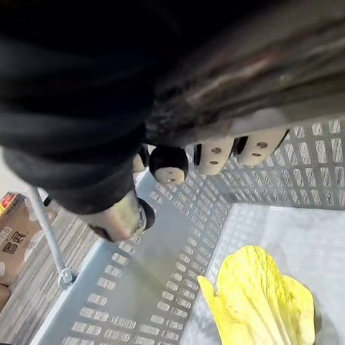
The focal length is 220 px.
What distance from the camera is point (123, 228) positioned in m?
0.095

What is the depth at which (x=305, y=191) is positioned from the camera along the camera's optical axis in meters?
0.280

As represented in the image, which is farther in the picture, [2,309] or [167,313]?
[2,309]

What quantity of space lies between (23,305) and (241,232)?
120.8 centimetres

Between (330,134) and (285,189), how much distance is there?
106 millimetres

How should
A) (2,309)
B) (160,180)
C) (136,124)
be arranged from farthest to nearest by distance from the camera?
1. (2,309)
2. (160,180)
3. (136,124)

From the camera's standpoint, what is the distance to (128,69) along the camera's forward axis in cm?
5.1

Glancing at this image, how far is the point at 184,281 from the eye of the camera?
10.97 inches

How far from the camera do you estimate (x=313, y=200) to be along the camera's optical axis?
0.285 metres

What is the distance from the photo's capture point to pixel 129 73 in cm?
5.2

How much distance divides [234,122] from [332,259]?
0.271 metres

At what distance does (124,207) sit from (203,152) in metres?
0.042

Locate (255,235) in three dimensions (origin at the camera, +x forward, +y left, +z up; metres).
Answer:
(0.314, -0.121, -0.092)

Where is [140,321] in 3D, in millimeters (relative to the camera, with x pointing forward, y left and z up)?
(223, 34, -157)

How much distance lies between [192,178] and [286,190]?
0.130m

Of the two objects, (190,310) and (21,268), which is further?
(21,268)

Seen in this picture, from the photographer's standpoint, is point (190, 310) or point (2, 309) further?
point (2, 309)

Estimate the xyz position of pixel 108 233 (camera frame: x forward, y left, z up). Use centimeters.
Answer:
(9.5, 2.8, -2.7)

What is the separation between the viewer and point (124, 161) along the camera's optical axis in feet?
0.222

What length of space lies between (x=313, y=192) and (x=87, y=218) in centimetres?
28.4

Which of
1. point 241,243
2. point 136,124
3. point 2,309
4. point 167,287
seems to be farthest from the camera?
point 2,309

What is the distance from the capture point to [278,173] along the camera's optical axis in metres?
0.278

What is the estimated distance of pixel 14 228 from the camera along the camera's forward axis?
1.230 metres
